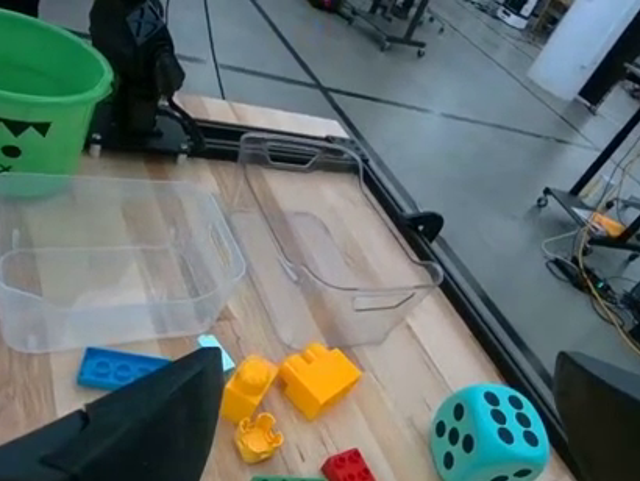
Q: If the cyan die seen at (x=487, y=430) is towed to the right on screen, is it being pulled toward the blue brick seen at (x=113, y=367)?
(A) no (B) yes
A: (A) no
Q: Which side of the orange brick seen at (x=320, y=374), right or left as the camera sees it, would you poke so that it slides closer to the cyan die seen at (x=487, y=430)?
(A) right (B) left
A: (B) left
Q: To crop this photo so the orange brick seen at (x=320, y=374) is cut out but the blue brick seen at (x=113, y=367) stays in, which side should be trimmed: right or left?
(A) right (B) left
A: (A) right
